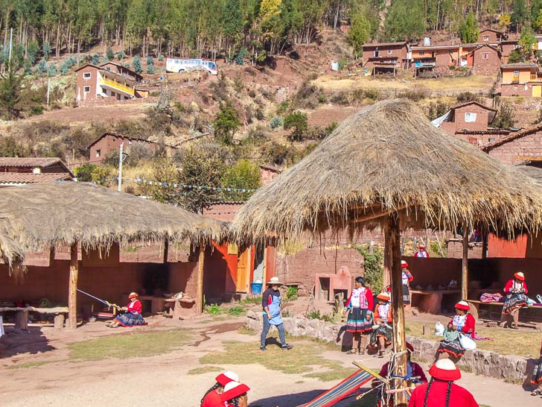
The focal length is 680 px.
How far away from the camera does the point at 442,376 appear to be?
16.9ft

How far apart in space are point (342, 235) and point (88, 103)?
71426 mm

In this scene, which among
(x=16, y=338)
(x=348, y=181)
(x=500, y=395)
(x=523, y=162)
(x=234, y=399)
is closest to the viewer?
(x=234, y=399)

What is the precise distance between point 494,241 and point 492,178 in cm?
1779

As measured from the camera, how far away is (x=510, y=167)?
23.0ft

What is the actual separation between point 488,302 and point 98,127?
5128 centimetres

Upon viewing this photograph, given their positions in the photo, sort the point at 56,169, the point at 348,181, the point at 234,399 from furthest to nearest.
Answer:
the point at 56,169 > the point at 348,181 > the point at 234,399

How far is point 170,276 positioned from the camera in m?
21.4

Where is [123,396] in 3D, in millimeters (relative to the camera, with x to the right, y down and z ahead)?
(-1973, 2611, 9352)

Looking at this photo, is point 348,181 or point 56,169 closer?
point 348,181

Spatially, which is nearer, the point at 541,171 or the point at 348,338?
the point at 348,338

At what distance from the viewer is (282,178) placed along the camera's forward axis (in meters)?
6.99

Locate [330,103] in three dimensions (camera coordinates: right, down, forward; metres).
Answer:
(6.16, -10.27, 70.48)

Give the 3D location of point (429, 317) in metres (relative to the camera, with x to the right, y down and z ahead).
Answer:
(3.85, 2.77, 16.17)

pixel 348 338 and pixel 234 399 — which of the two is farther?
pixel 348 338

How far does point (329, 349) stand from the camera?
1338 cm

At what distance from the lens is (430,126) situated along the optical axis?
693 centimetres

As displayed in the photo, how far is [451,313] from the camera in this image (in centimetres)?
1695

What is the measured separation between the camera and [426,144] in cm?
650

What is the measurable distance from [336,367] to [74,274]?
887 centimetres

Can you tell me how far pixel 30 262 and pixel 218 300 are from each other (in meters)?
7.85

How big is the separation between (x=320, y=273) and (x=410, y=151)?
1677 cm

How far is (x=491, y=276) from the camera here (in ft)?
62.7
